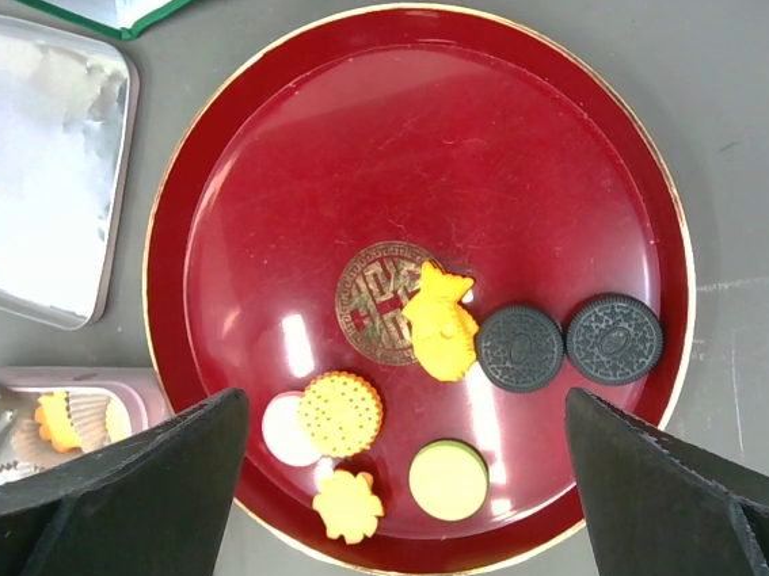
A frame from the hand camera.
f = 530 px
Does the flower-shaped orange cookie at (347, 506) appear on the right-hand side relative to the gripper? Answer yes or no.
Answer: No.
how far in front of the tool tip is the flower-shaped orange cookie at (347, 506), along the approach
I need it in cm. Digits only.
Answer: 3.8
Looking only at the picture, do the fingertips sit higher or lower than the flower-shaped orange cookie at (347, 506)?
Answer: Higher.
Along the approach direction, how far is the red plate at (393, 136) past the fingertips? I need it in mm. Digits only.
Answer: 186
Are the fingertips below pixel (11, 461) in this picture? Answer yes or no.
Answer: No.
